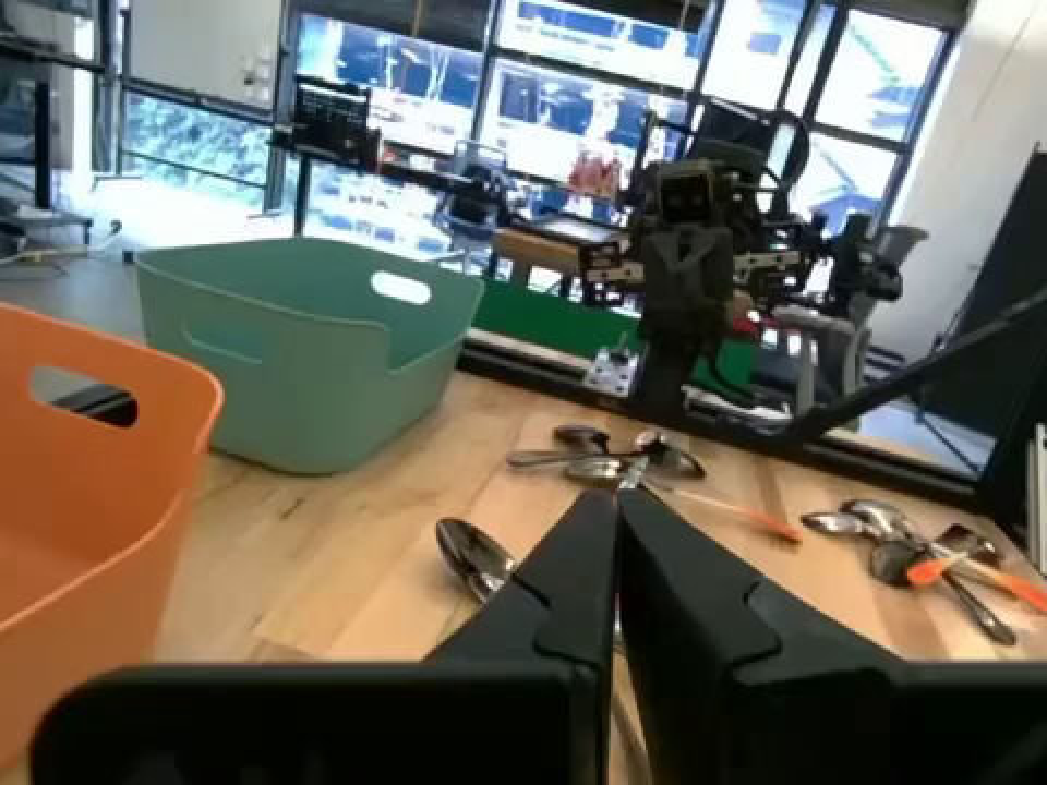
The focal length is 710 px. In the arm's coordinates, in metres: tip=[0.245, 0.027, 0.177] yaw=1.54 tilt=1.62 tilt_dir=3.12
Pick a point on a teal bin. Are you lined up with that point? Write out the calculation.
Teal bin: at (326, 323)
Spot straight below the gripper: below the picture
Error right in the picture ≈ -0.135 m
Error up in the picture ≈ 0.324 m
Picture right, in the arm's axes = (cos(yaw), sin(yaw)) = (cos(1.54), sin(1.54)) = (0.031, 1.000)
Picture up, in the arm's axes = (-sin(yaw), cos(yaw)) = (-1.000, 0.031)
Move = error right * picture right + error up * picture up = -0.135 * (0.031, 1.000) + 0.324 * (-1.000, 0.031) = (-0.328, -0.125) m
New position = tip + move = (0.245, 0.027) + (-0.328, -0.125) = (-0.083, -0.098) m
Length of the move = sqrt((-0.328)^2 + (-0.125)^2) = 0.351 m
Lined up (within 0.02 m)? 0.351 >= 0.02, so no
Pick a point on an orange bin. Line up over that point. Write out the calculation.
Orange bin: at (14, 500)
Spot straight below the gripper: below the picture
Error right in the picture ≈ -0.240 m
Error up in the picture ≈ 0.209 m
Picture right, in the arm's axes = (cos(yaw), sin(yaw)) = (cos(1.54), sin(1.54)) = (0.031, 1.000)
Picture up, in the arm's axes = (-sin(yaw), cos(yaw)) = (-1.000, 0.031)
Move = error right * picture right + error up * picture up = -0.240 * (0.031, 1.000) + 0.209 * (-1.000, 0.031) = (-0.216, -0.234) m
New position = tip + move = (0.245, 0.027) + (-0.216, -0.234) = (0.029, -0.207) m
Length of the move = sqrt((-0.216)^2 + (-0.234)^2) = 0.318 m
Lined up already (within 0.02 m)? 0.318 >= 0.02, so no
